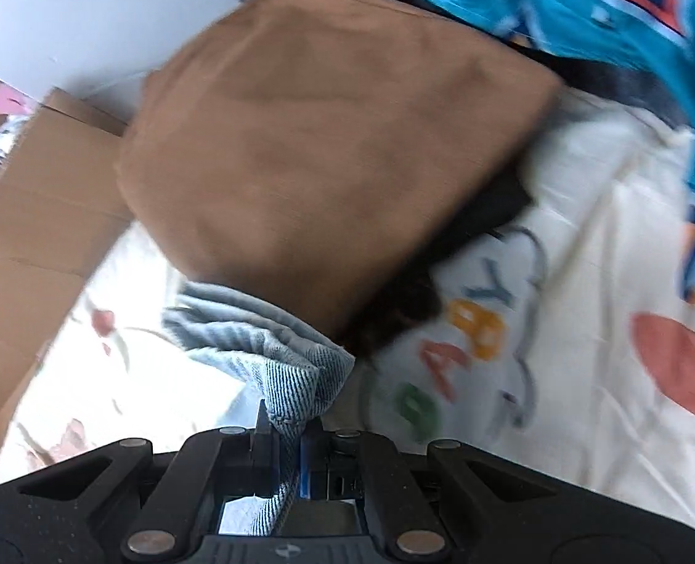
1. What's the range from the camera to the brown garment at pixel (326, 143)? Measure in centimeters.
Approximately 29.9 centimeters.
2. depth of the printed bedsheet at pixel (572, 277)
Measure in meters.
Approximately 0.272 meters.
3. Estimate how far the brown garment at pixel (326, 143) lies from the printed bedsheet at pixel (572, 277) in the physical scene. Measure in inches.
Approximately 7.2 inches.
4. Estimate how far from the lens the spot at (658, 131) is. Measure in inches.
Approximately 10.9 inches.
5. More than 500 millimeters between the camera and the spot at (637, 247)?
No.
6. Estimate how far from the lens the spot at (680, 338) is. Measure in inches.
Approximately 8.9 inches.
